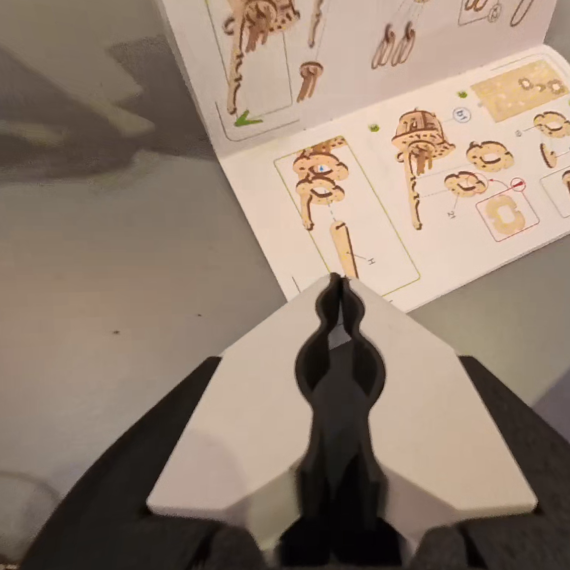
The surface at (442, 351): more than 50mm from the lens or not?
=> yep
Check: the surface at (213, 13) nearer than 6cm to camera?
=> nope
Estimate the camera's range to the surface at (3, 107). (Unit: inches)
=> Looks like 7.4in.
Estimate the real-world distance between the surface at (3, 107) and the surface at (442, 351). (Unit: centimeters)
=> 19.6cm or so.
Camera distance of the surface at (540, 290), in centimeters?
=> Looks like 14.8cm.
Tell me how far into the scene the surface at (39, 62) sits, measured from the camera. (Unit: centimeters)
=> The surface at (39, 62) sits about 19.7cm away.
